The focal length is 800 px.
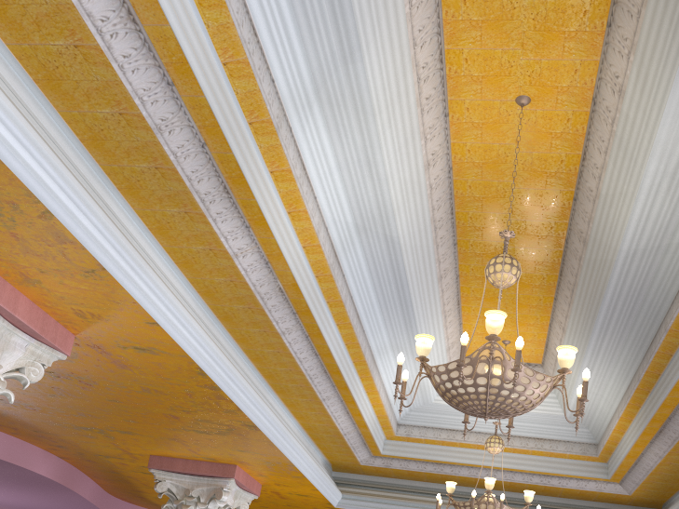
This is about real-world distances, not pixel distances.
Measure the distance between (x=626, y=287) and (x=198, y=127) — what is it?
356cm

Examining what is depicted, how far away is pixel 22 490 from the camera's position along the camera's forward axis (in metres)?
11.3

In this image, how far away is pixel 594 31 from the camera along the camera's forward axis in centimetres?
472

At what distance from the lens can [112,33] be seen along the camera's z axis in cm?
363

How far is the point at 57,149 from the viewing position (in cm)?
403

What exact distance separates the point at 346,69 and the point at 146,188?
4.15 feet

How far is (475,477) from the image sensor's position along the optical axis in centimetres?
981

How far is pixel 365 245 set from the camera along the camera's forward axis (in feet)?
20.3

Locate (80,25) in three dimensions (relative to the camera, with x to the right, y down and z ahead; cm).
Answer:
(-106, -91, 357)

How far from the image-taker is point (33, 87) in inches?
157

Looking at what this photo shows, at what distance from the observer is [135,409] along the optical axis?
702cm

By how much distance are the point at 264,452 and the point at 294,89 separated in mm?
4307

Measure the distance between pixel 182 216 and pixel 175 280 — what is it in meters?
0.88

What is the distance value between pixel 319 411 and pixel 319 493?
1.82 metres

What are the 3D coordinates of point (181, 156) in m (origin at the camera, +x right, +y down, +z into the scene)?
(-0.82, -0.48, 4.36)

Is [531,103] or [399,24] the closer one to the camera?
[399,24]

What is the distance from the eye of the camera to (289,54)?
4.39 meters

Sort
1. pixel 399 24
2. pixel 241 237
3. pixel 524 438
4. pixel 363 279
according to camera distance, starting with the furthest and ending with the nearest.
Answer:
pixel 524 438, pixel 363 279, pixel 241 237, pixel 399 24

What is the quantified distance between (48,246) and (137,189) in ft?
2.24

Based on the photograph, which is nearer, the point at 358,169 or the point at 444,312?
the point at 358,169

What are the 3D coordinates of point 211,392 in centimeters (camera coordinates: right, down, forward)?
(-99, 106, 613)

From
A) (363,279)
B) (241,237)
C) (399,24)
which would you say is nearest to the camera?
(399,24)
